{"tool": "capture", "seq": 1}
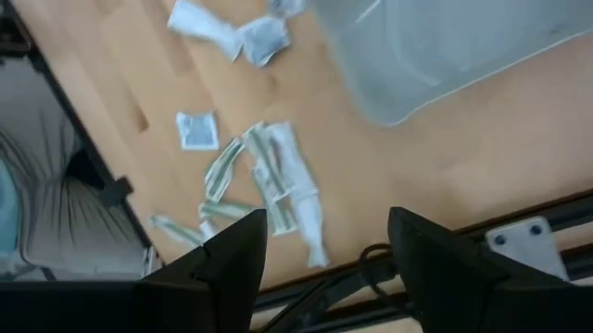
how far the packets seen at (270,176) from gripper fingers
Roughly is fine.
Approximately 232 mm
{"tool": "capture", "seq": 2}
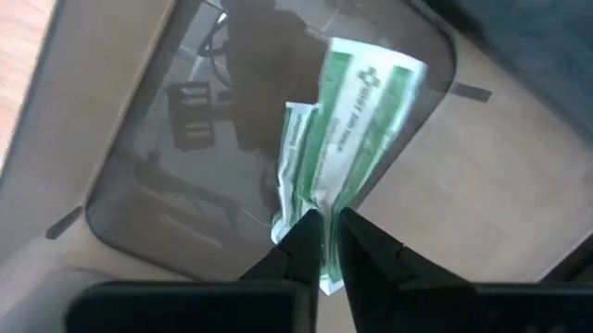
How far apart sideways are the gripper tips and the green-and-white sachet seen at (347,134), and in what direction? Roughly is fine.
6 mm right
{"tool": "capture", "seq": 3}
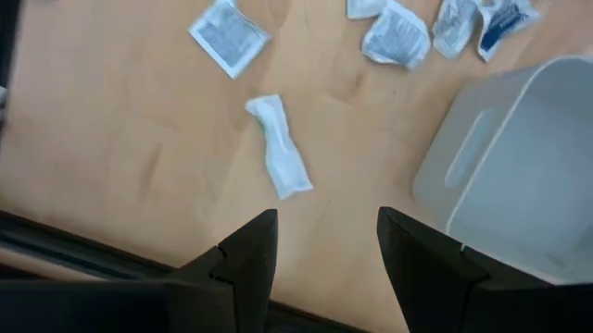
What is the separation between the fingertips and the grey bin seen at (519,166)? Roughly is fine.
Approximately 248 mm
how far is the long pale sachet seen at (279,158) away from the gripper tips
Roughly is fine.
Approximately 151 mm
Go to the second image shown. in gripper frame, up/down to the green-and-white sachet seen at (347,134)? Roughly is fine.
32 mm up
